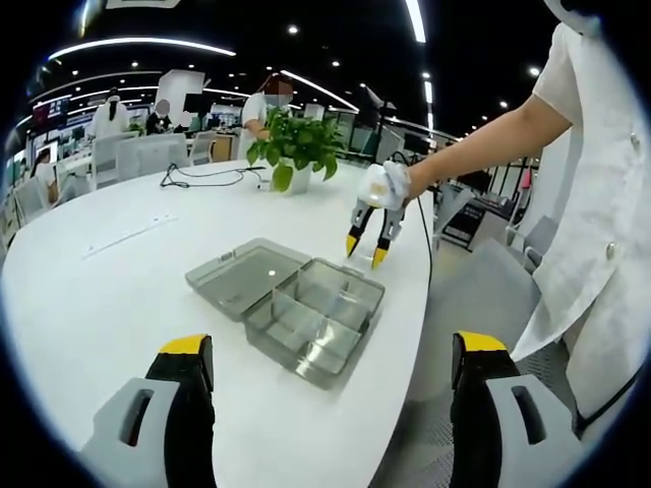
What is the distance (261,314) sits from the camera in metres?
0.234

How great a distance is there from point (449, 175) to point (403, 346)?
30.8 cm

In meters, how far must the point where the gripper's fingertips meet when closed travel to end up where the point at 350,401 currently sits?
0.124

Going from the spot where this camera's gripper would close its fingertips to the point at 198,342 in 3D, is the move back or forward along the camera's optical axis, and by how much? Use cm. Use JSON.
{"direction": "back", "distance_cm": 3.0}

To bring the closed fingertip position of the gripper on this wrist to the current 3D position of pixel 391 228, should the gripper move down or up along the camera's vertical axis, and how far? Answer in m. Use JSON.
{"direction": "up", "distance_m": 0.085}

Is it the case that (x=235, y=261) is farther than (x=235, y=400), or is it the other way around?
(x=235, y=261)

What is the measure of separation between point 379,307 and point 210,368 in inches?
10.98

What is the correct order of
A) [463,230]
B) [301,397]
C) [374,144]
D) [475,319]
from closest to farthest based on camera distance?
[301,397] < [475,319] < [374,144] < [463,230]

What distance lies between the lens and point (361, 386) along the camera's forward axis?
195 mm

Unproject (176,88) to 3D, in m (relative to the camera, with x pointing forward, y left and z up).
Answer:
(2.910, 3.457, 3.467)

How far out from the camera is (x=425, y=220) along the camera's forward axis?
32.16 inches

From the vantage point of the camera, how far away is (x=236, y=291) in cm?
25.2

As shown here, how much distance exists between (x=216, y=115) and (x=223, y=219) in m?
5.317

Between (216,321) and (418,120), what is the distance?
19.470ft

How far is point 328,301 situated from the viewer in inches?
12.13

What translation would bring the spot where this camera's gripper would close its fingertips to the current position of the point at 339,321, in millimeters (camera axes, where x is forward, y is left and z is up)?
(161, -9, -49)

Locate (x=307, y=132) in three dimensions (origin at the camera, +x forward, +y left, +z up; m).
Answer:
(0.614, 0.070, 0.349)

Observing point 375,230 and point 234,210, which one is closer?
point 234,210

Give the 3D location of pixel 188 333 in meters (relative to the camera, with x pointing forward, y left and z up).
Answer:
(0.199, 0.169, -0.110)

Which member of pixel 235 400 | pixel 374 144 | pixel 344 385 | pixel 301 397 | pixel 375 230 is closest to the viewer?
pixel 235 400

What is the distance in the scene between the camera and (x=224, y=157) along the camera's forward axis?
4076mm

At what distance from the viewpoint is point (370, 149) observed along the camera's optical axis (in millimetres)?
1939

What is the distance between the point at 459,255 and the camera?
91.86 inches

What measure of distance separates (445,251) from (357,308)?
2470 millimetres

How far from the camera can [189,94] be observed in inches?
88.34

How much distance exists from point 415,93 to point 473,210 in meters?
3.111
